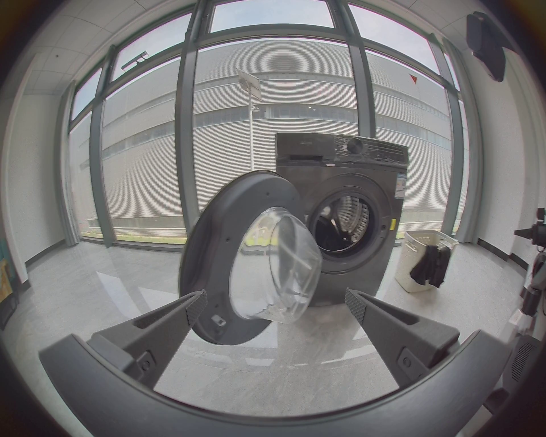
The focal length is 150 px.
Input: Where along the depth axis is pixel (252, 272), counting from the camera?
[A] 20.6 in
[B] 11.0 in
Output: B
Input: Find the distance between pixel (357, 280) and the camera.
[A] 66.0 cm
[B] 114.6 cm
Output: A
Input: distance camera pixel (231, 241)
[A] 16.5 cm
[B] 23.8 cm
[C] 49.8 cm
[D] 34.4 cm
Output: B
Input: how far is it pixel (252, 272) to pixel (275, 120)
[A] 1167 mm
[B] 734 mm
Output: A
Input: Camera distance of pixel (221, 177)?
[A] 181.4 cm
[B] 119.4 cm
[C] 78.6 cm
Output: B
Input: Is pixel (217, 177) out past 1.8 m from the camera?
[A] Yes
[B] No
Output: B
